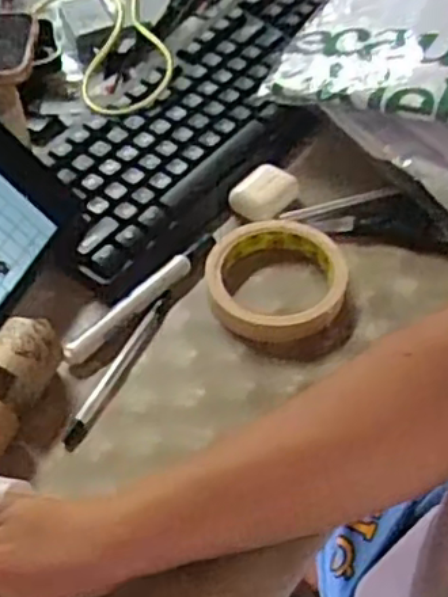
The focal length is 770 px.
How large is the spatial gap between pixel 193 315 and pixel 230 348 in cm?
3.7

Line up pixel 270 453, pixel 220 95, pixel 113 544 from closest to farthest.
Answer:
pixel 113 544 → pixel 270 453 → pixel 220 95

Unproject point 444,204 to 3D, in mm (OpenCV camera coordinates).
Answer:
(156, -65, 578)

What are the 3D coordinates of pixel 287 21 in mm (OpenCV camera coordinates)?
(53, -235, 714)

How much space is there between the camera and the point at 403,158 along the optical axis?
58.5cm

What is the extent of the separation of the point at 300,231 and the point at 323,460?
22.7 centimetres

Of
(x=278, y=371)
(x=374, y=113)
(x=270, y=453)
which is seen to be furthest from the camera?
(x=374, y=113)

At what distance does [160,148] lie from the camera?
61.6 centimetres

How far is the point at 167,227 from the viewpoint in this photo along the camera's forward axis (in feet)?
1.894

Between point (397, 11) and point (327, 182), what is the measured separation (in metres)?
0.141

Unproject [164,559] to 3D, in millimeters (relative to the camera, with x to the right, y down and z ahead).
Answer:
(-30, 132, 377)

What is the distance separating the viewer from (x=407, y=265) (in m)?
0.574

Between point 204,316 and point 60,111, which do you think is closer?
point 204,316

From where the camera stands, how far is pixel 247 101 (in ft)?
2.135

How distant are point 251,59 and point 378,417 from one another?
1.257 ft

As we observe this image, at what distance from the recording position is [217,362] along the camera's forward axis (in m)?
0.519

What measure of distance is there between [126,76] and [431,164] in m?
0.271

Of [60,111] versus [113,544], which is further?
[60,111]

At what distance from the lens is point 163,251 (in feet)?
1.872

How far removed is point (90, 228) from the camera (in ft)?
1.842

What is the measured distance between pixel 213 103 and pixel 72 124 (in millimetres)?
115

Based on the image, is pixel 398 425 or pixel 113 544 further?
pixel 398 425

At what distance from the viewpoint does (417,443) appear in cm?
40.5
